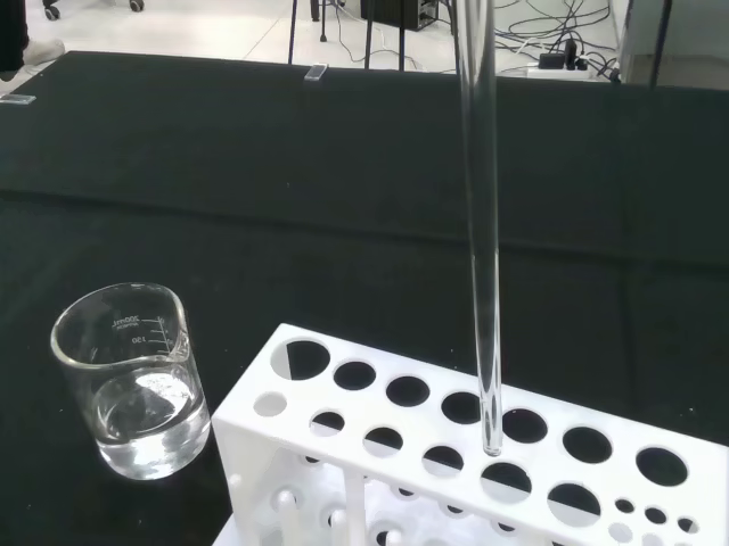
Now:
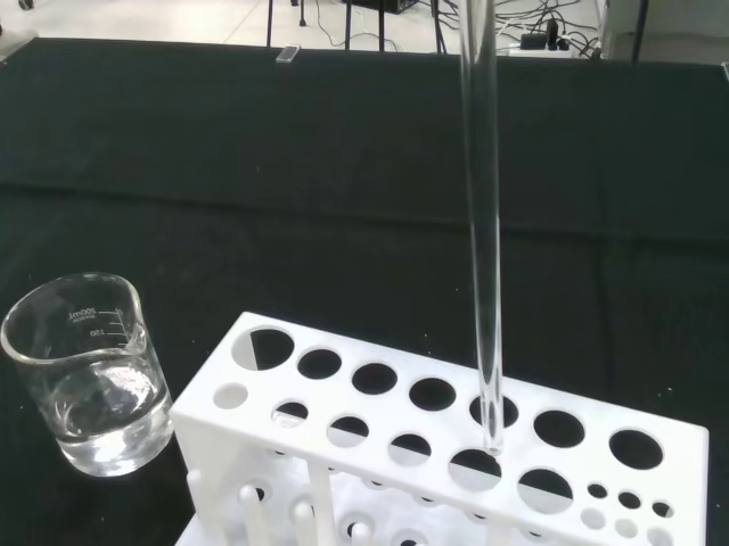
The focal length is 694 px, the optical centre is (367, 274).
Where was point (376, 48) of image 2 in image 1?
[396, 66]
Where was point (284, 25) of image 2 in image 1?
[305, 41]
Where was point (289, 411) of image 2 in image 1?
[326, 420]
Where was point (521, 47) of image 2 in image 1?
[539, 66]
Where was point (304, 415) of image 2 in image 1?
[340, 425]
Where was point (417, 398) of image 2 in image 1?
[449, 411]
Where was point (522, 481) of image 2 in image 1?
[551, 495]
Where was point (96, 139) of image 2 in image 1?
[130, 152]
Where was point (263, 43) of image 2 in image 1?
[285, 59]
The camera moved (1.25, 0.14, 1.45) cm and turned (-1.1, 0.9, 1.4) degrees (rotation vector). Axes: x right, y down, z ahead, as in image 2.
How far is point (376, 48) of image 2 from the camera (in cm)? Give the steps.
Same point in image 1: (396, 66)
Lens distortion: small
With the camera's turn undone = (396, 66) rotated by (1.1, -0.9, -1.4) degrees = (380, 51)
Parallax in x = 380 - 376 = 4 px, too small to triangulate
Estimated depth ~ 259.6 cm
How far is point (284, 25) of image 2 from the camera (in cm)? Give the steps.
Same point in image 1: (305, 41)
Lens distortion: small
With the camera's turn undone = (305, 41) rotated by (1.1, -0.9, -1.4) degrees = (288, 27)
Parallax in x = 288 - 284 = 4 px, too small to triangulate
Estimated depth ~ 281.4 cm
